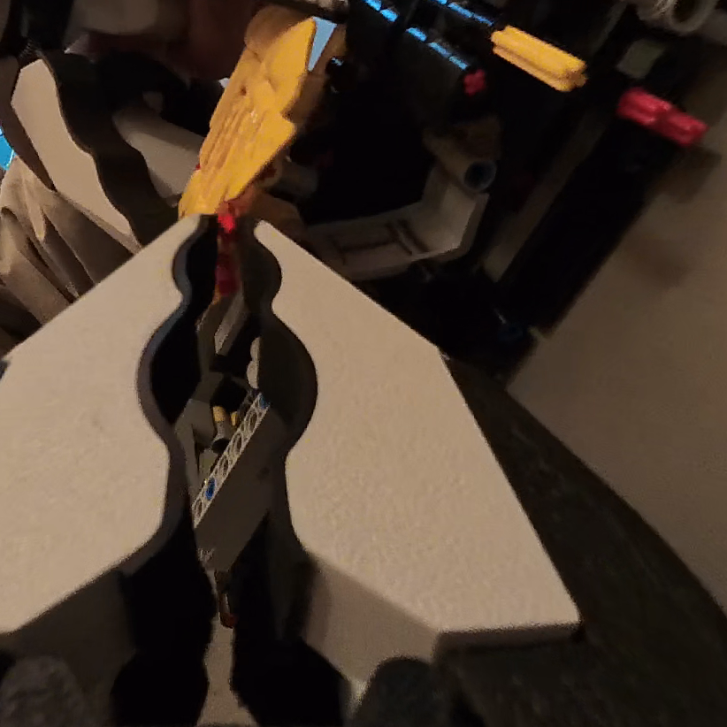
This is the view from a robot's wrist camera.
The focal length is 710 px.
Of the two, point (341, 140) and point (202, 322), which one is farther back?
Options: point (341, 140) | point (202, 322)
point (202, 322)
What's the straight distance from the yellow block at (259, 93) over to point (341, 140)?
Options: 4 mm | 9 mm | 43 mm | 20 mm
20 mm
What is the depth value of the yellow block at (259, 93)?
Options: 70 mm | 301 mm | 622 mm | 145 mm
145 mm
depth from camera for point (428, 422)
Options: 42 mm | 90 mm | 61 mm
90 mm
